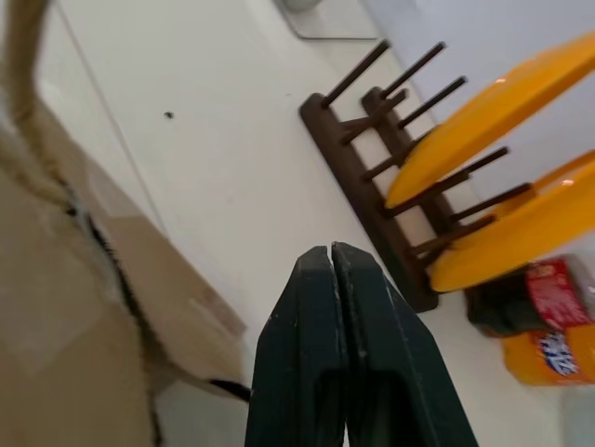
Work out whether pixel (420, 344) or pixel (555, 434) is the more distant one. pixel (555, 434)
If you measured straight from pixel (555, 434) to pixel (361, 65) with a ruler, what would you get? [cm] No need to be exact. 41 centimetres
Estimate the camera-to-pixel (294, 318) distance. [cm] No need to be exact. 7 centimetres
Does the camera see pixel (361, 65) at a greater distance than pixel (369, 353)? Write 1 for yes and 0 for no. 1
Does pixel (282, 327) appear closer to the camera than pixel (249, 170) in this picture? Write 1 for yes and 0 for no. 1
